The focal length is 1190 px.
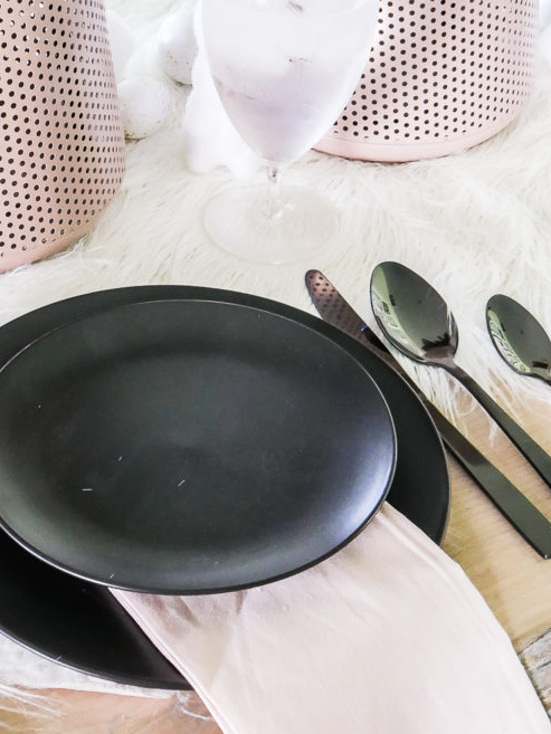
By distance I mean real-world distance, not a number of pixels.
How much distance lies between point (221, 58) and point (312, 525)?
25cm

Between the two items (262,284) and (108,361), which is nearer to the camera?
(108,361)

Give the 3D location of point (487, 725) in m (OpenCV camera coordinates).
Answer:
(0.08, 0.13, 0.46)

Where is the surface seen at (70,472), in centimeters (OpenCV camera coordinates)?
(-8, 4, 47)

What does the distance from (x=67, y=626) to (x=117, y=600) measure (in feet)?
0.08

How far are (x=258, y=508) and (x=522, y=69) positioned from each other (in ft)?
1.24

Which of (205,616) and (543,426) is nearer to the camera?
(205,616)

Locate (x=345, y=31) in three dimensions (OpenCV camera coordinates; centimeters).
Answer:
(3, -16, 56)

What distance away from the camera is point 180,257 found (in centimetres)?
65

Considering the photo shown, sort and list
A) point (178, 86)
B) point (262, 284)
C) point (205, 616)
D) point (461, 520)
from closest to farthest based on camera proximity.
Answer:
1. point (205, 616)
2. point (461, 520)
3. point (262, 284)
4. point (178, 86)

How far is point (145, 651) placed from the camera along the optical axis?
0.44m

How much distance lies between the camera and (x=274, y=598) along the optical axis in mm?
459

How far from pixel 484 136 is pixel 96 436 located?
1.16ft

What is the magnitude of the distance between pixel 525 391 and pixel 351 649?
199mm

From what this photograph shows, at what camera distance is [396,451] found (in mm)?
486

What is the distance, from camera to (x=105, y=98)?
62 cm

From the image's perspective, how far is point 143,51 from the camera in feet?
2.51

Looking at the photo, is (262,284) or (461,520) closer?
(461,520)

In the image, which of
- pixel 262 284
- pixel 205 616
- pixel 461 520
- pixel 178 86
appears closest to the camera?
pixel 205 616

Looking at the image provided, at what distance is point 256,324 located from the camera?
53 cm

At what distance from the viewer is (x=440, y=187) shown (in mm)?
708

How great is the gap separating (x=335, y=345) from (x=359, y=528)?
102 millimetres

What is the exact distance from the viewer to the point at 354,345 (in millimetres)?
538
